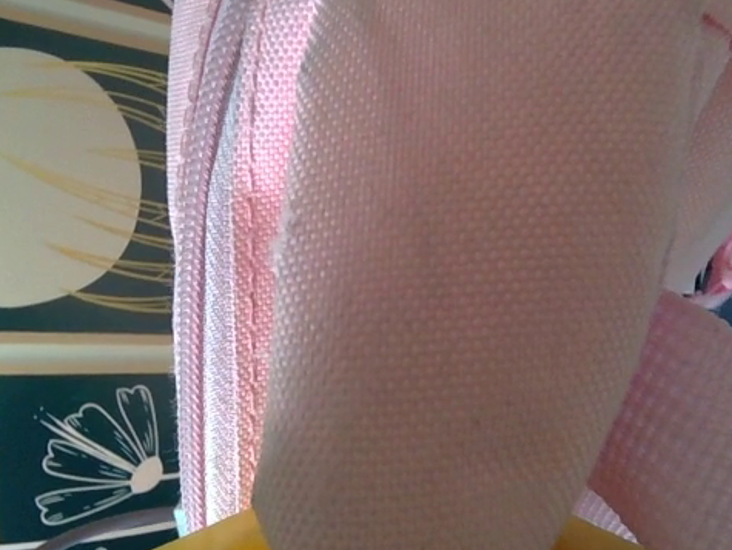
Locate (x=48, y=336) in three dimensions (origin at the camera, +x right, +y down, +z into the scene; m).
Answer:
(-0.326, 0.063, 0.627)

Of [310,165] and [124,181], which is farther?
[124,181]

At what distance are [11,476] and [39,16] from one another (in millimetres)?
464

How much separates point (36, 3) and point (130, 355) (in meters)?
0.37

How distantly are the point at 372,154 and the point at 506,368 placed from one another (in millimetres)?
24

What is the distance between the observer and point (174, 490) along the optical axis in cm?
69.1

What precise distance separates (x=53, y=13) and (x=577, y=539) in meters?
0.71

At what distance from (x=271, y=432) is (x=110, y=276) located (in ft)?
2.13

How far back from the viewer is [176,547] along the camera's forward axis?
0.07 m

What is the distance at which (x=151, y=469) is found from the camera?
679 mm

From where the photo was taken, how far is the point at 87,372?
0.65m

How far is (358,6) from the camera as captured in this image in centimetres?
6.4

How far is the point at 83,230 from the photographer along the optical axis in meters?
0.64

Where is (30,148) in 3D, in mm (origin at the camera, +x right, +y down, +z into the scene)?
(-337, -127, 612)

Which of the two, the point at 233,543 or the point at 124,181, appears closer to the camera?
the point at 233,543

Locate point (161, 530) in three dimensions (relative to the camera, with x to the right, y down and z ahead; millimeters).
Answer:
(-231, 288, 686)

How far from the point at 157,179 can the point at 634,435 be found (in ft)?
2.21

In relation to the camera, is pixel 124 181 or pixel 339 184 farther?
pixel 124 181

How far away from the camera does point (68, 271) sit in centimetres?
63.3

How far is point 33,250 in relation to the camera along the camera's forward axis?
61.7cm

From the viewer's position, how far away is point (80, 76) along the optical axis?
63.1cm
